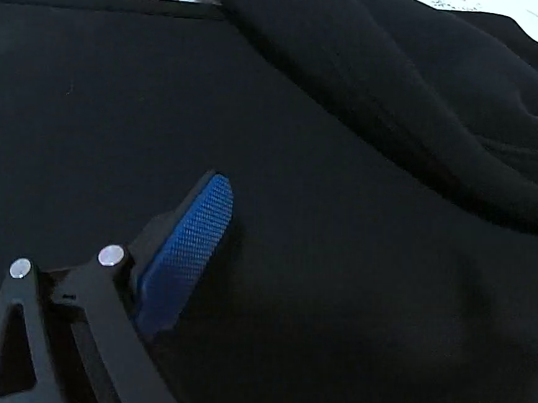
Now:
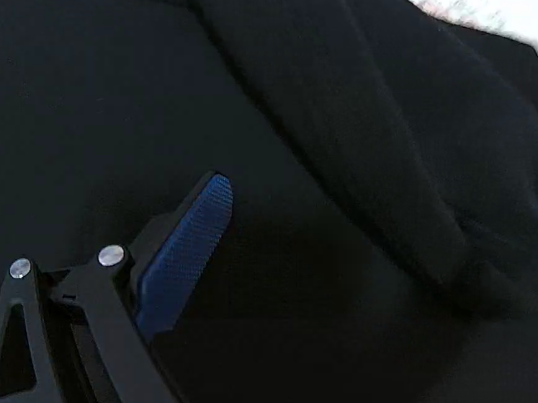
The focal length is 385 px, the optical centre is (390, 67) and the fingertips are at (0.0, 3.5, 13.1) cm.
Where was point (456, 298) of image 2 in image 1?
[484, 197]
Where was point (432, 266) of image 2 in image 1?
[461, 176]
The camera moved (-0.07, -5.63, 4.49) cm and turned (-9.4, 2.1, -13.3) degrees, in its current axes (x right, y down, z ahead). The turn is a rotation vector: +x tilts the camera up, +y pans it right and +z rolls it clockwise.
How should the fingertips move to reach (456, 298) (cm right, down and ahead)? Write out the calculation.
Same point in image 1: (484, 197)
Lens distortion: too large to triangulate
Depth by eye ~ 15.4 cm
Right of the camera ~ 3.1 cm
Down from the camera ~ 10.8 cm
From the fingertips = (right, down, depth) - fingertips = (3.1, 10.8, 15.4) - (0.0, 3.5, 13.1) = (3.1, 7.3, 2.3) cm
Between the fingers? no
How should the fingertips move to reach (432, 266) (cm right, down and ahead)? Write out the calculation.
Same point in image 1: (461, 176)
Lens distortion: too large to triangulate
Depth by eye ~ 15.4 cm
Right of the camera ~ 1.9 cm
Down from the camera ~ 8.9 cm
From the fingertips = (right, down, depth) - fingertips = (1.9, 8.9, 15.4) - (0.0, 3.5, 13.1) = (1.9, 5.4, 2.3) cm
Between the fingers? no
